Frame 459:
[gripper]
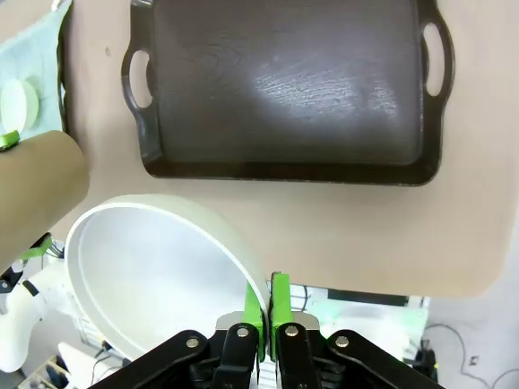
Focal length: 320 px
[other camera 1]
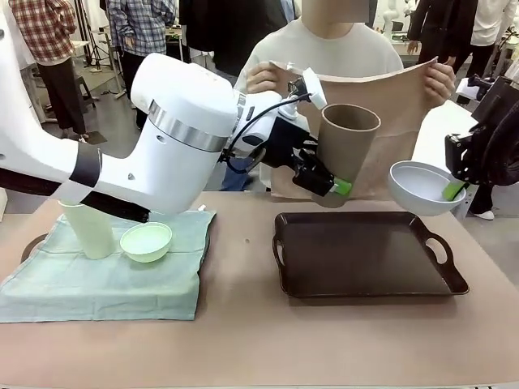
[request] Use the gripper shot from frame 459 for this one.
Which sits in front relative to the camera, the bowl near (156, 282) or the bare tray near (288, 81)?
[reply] The bowl.
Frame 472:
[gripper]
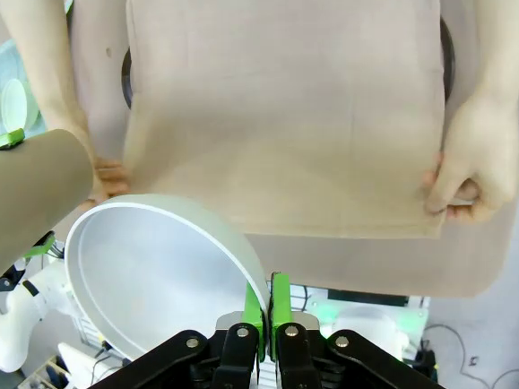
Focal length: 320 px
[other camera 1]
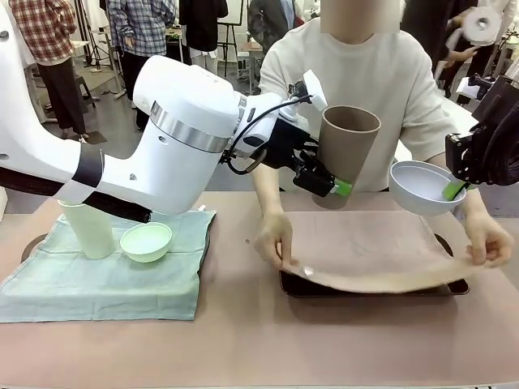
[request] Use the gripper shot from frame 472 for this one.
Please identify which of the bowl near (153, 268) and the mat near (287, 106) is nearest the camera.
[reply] The bowl.
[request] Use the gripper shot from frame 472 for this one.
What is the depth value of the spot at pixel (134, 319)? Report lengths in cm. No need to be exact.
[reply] 17 cm.
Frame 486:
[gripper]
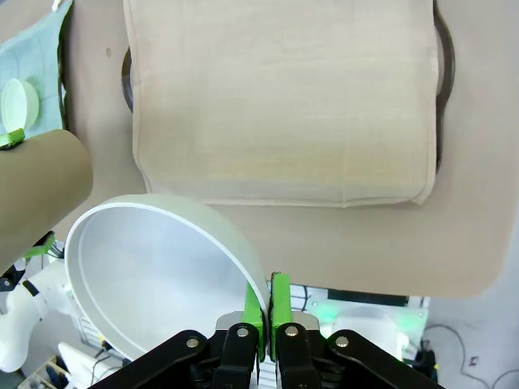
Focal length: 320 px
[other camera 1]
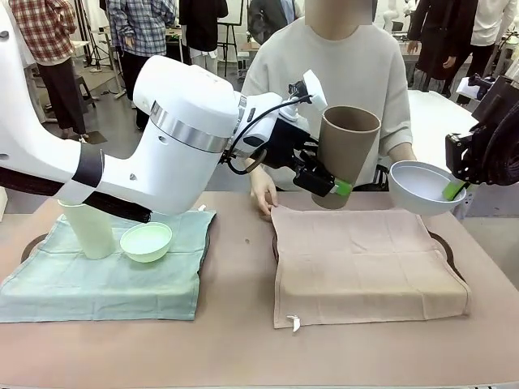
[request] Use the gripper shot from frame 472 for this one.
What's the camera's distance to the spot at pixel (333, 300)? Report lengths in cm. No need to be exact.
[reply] 61 cm.
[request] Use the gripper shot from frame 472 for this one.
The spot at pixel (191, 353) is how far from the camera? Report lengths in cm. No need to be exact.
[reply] 9 cm.
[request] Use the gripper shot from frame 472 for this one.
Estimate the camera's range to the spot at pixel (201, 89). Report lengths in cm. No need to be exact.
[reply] 39 cm.
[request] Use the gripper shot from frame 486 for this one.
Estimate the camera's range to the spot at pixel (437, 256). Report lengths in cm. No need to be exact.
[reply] 38 cm.
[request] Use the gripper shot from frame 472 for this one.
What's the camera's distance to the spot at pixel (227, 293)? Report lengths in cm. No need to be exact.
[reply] 16 cm.
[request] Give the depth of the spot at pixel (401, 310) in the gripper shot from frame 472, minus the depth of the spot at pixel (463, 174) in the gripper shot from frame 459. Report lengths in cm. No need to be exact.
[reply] 22 cm.
